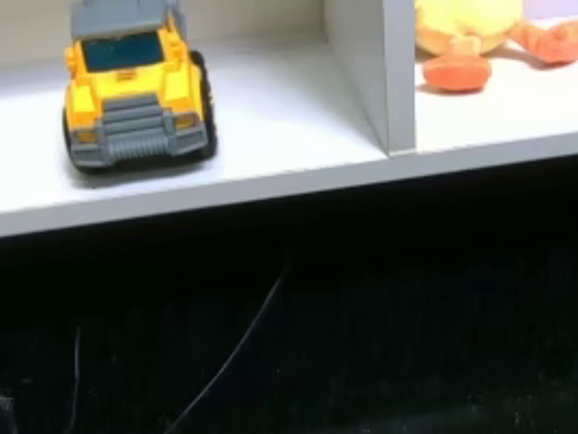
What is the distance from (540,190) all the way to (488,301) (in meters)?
0.125

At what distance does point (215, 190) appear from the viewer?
0.977 ft

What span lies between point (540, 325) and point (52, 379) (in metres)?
0.242

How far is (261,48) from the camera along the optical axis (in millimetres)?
440

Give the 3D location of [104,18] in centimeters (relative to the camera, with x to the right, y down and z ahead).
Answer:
(-7.8, -8.4, 30.0)

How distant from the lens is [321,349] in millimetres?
342

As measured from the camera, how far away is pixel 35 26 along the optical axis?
44.9 centimetres

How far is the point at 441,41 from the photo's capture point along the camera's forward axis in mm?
353

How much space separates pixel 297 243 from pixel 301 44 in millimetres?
126

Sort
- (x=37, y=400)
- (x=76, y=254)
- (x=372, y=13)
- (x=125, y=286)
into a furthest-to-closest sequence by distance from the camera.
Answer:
(x=76, y=254)
(x=125, y=286)
(x=37, y=400)
(x=372, y=13)

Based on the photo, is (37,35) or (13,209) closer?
(13,209)

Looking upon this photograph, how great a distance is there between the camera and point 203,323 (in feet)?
1.212

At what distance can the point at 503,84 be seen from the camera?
0.342 m

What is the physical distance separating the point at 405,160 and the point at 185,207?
0.095m

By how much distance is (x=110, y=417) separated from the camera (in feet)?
1.043

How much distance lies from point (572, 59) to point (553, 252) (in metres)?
0.109

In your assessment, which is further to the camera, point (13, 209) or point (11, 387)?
point (11, 387)

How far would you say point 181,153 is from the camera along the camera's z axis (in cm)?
30.0

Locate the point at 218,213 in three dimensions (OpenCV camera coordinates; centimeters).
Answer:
(-4.6, -0.2, 45.8)

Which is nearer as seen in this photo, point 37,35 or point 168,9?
point 168,9

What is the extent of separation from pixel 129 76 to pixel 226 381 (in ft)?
0.478

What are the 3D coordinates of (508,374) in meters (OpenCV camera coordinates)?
(0.101, 0.072, 0.314)

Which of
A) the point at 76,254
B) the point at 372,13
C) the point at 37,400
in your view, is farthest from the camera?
the point at 76,254
